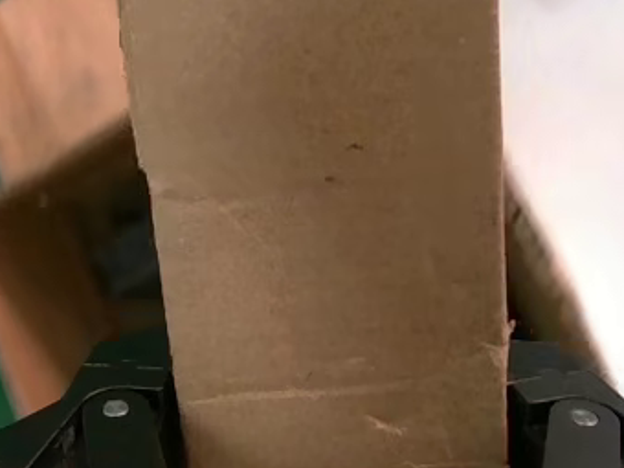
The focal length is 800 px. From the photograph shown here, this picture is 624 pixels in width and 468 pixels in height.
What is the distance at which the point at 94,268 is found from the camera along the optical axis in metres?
0.585

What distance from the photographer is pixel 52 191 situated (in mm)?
513

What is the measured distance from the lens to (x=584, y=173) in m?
0.564

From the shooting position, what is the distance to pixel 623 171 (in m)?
0.561

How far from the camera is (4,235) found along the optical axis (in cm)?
48.1

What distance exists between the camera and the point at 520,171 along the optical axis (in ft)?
1.866

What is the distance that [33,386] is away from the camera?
1.449 ft

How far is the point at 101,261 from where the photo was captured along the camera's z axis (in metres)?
0.585
